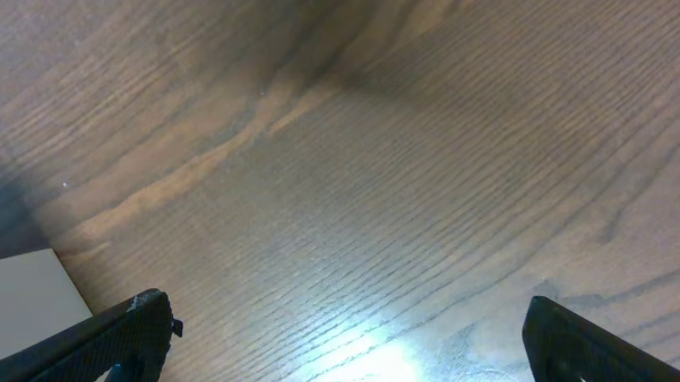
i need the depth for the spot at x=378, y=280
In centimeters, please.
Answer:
The spot at x=378, y=280 appears at a camera distance of 24.8 centimetres.
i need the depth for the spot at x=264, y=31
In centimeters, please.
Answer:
The spot at x=264, y=31 appears at a camera distance of 24.6 centimetres.
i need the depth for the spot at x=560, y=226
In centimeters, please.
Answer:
The spot at x=560, y=226 appears at a camera distance of 23.5 centimetres.
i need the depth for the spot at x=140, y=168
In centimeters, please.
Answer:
The spot at x=140, y=168 appears at a camera distance of 25.9 centimetres.
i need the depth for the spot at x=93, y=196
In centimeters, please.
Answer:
The spot at x=93, y=196 appears at a camera distance of 26.4 centimetres.
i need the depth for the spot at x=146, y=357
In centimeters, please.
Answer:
The spot at x=146, y=357 appears at a camera distance of 8.8 centimetres.
